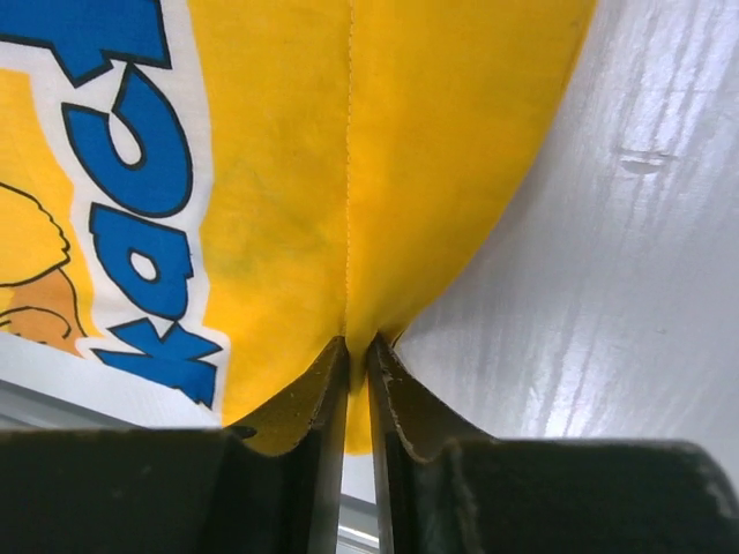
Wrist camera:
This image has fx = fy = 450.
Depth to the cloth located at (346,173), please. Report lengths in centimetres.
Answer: 11.4 centimetres.
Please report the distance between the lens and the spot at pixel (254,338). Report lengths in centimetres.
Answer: 16.2 centimetres.
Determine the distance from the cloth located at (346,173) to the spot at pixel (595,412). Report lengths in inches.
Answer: 3.9 inches.
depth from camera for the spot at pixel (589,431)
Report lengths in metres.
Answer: 0.136 metres.
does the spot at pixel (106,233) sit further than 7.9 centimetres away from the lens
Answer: Yes.
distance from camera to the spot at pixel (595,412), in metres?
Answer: 0.131 metres.
